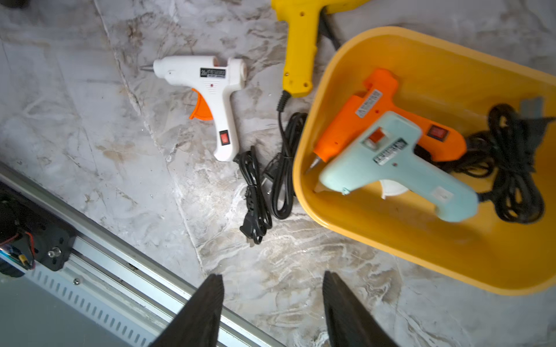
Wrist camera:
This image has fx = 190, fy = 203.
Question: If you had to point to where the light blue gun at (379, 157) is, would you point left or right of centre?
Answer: right

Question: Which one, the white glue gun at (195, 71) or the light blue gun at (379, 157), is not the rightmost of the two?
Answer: the white glue gun

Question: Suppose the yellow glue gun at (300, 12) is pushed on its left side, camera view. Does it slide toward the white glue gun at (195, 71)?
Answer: no

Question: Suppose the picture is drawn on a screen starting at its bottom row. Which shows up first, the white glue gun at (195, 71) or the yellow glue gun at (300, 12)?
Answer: the white glue gun

